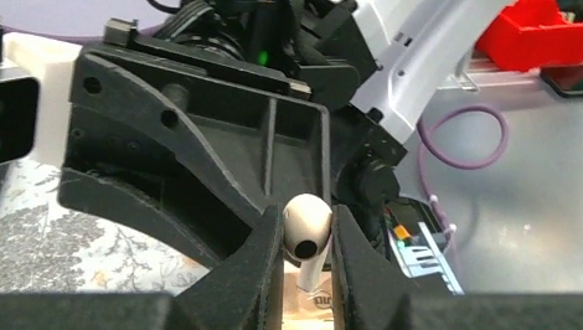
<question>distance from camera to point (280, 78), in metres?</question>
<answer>Close to 0.236m.</answer>
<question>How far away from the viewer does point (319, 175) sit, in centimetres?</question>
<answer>The depth is 20.7cm.</answer>
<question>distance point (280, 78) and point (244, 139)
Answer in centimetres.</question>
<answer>~3.7cm</answer>
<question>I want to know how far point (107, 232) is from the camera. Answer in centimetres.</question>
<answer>It's about 52.8cm away.</answer>
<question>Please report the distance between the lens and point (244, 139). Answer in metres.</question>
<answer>0.217m.</answer>
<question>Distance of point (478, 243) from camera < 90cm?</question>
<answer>Yes.</answer>
